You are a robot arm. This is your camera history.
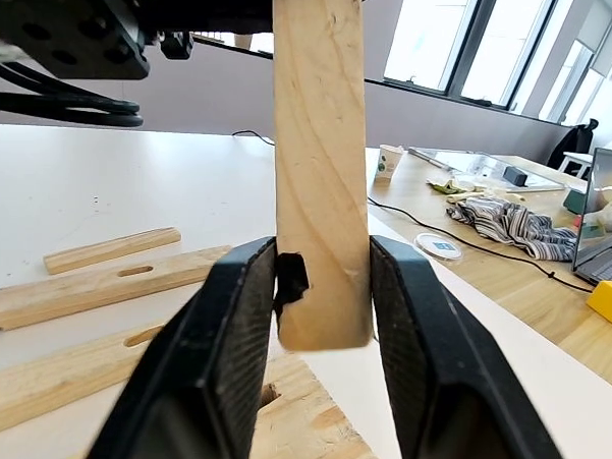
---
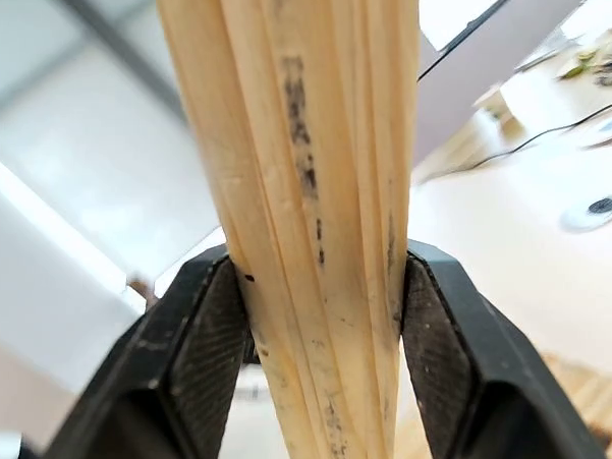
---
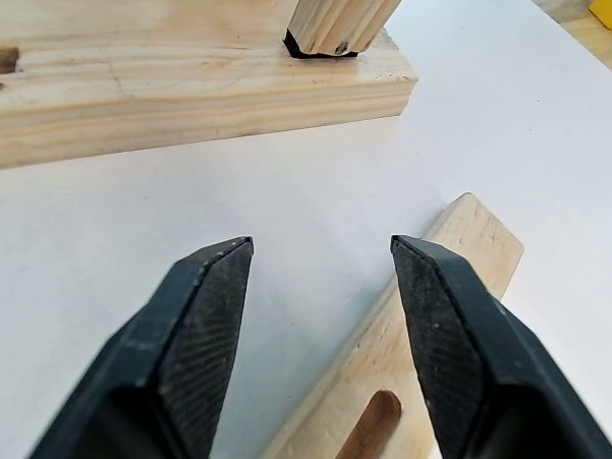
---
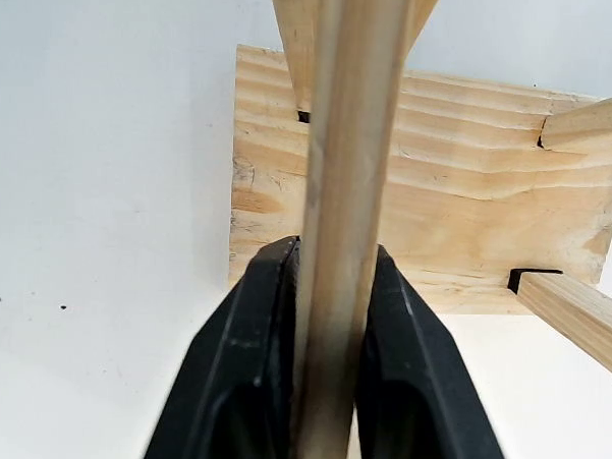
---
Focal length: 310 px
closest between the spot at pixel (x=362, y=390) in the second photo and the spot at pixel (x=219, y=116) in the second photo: spot at pixel (x=219, y=116) in the second photo
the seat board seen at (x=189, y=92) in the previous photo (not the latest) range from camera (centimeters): 13
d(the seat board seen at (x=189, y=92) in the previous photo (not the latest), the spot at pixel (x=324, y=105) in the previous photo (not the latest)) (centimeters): 7
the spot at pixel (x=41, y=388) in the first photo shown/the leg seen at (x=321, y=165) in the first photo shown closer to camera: leg seen at (x=321, y=165) in the first photo shown
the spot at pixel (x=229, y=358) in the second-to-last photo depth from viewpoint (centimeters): 8
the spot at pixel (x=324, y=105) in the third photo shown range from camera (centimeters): 16
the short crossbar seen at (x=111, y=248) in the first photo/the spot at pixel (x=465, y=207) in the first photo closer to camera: short crossbar seen at (x=111, y=248) in the first photo
